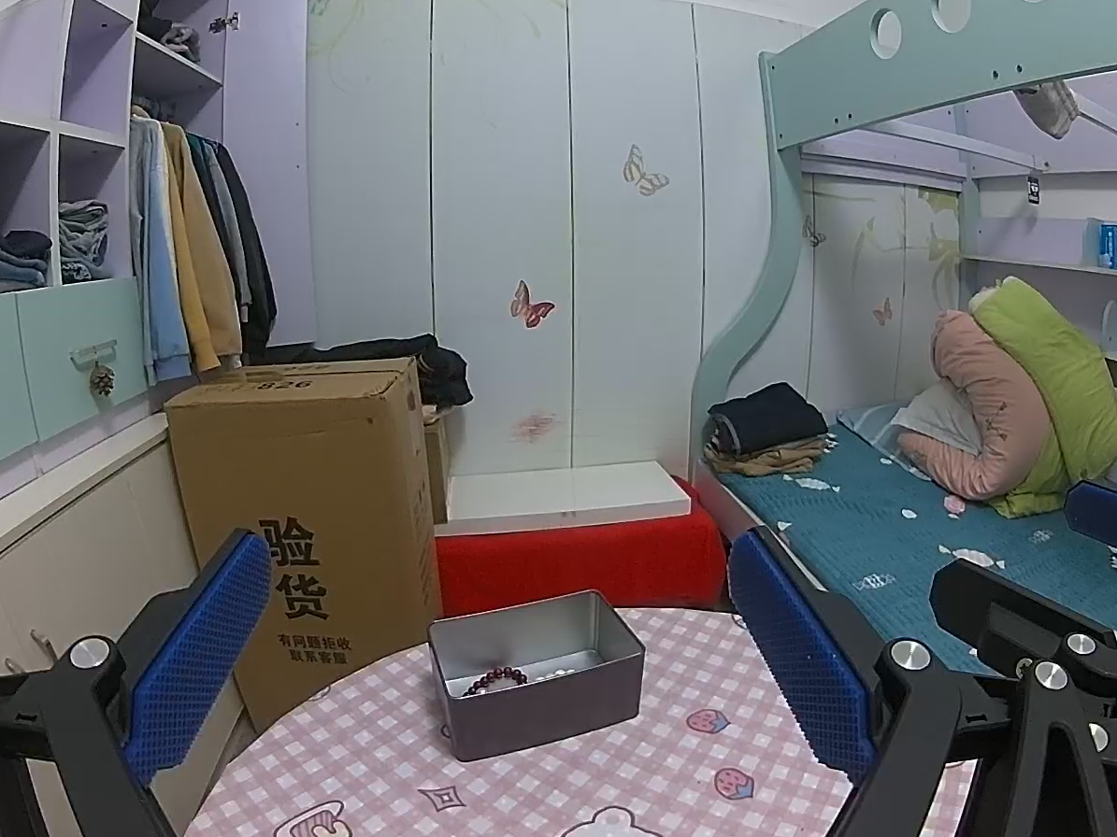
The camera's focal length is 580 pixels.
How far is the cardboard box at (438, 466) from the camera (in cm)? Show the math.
True size ≈ 26.6 cm
Endpoints: (434, 418), (443, 521)
Size in pixels = √((443 - 434)² + (521 - 418)²) = 103 px
Distance = focal length × true size / size in pixels = 580 × 26.6 / 103 = 149.8 cm
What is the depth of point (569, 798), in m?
0.31
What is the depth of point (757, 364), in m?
1.73
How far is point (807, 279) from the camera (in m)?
1.68
